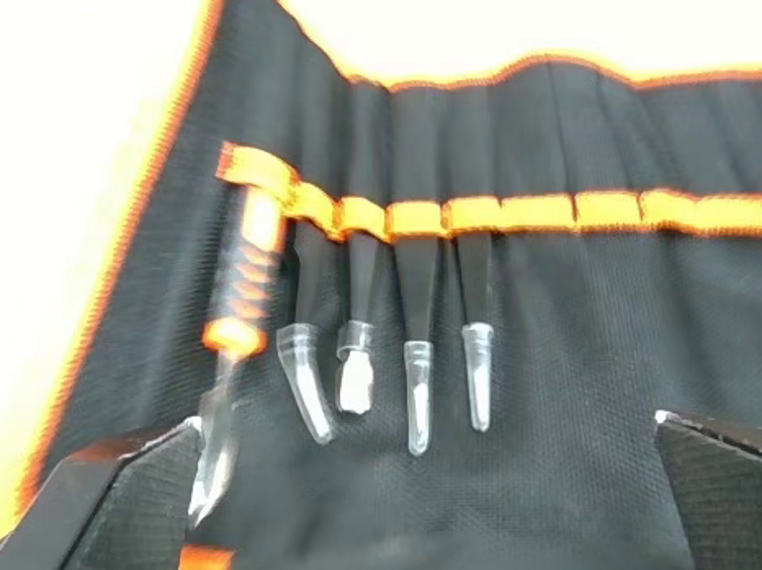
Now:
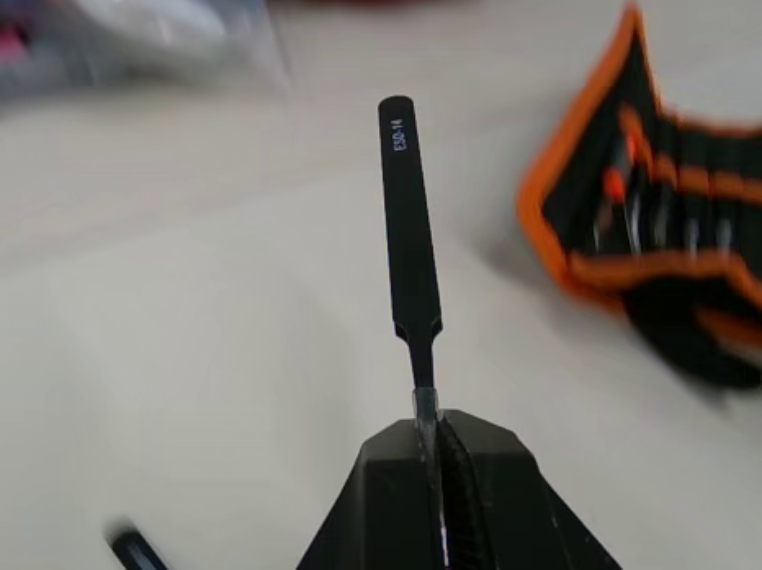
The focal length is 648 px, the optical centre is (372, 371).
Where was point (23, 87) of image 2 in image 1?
out of view
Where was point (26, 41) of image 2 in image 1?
out of view
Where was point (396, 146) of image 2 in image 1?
moved
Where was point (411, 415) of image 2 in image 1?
out of view
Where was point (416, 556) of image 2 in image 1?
on the gripper
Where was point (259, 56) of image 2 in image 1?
out of view
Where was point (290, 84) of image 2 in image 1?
out of view
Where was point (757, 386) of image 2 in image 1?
out of view
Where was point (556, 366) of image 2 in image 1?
out of view
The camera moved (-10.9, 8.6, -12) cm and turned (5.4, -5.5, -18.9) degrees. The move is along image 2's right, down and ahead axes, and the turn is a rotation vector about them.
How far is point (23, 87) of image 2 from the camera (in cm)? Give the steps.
Same point in image 1: out of view, so can't triangulate
Depth by eye ≈ 29.3 cm
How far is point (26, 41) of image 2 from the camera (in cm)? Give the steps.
Same point in image 1: out of view, so can't triangulate
Depth by eye ≈ 29.3 cm
